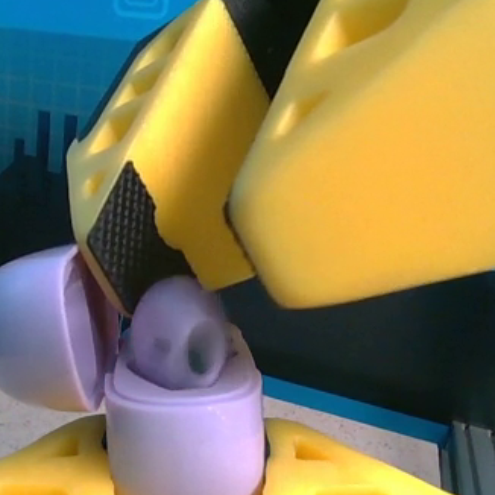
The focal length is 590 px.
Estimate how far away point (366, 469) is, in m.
0.07
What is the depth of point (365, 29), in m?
0.07
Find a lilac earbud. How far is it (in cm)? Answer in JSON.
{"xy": [178, 328], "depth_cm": 7.1}
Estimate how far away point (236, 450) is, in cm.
6.8
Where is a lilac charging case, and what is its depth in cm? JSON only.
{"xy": [182, 462], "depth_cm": 6.6}
